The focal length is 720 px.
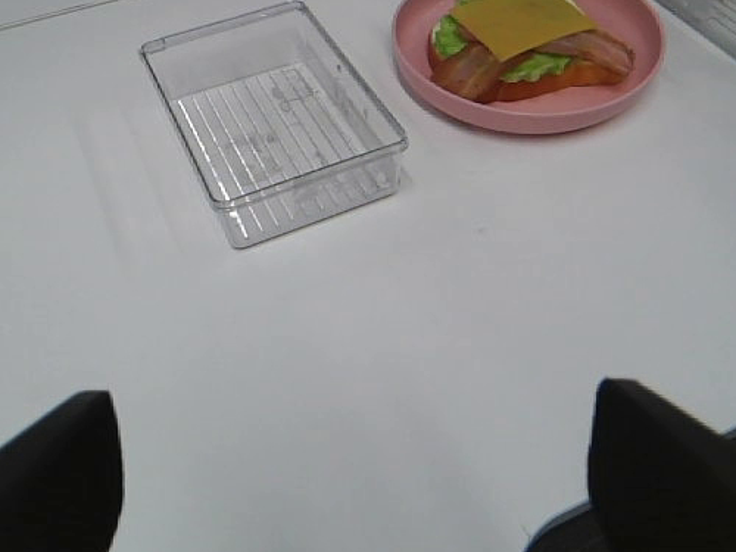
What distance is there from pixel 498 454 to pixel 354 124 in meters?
0.270

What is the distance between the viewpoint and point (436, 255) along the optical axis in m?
0.460

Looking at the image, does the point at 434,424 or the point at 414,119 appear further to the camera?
the point at 414,119

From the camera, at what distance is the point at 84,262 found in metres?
0.463

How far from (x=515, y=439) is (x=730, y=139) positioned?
29.3 centimetres

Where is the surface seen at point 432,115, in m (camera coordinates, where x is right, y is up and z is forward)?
(0.049, 0.122, 0.547)

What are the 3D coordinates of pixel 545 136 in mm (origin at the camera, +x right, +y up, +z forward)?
(129, 102, 529)

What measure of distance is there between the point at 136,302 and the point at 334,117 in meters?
0.209

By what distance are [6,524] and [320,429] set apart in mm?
307

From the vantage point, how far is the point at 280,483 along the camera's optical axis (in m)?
0.369

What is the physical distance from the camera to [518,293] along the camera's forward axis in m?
0.440

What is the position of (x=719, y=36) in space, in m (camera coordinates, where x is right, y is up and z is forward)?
(0.284, 0.194, 0.592)

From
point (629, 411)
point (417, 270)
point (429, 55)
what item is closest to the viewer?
point (629, 411)

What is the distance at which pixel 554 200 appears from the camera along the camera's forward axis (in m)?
0.488

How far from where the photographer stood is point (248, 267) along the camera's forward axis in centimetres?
45.7

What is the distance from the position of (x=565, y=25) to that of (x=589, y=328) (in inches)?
9.99

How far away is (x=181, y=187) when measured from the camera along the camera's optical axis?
504 millimetres

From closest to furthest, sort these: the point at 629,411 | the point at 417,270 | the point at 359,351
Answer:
the point at 629,411, the point at 359,351, the point at 417,270

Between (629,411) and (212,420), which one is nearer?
(629,411)

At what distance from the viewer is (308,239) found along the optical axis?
1.547 feet

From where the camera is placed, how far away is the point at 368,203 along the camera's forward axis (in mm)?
491

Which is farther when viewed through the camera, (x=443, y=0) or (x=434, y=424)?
(x=443, y=0)

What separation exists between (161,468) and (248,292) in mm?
117
